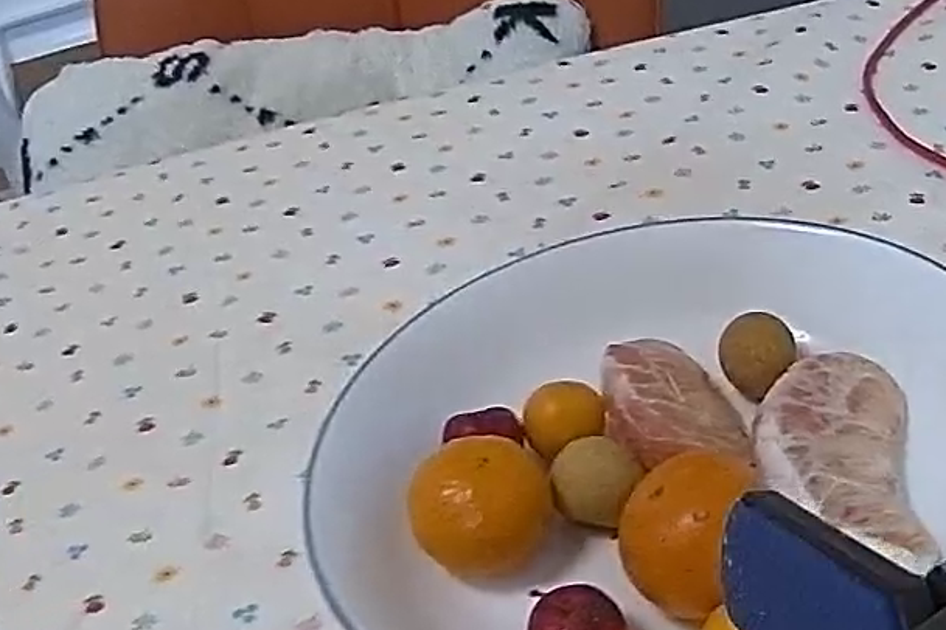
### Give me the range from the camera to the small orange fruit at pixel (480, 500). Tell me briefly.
Roughly 298 millimeters from the viewpoint.

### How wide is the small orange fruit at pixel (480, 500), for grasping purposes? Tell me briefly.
roughly 38 millimeters

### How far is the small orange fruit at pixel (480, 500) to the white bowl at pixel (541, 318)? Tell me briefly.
Approximately 92 millimeters.

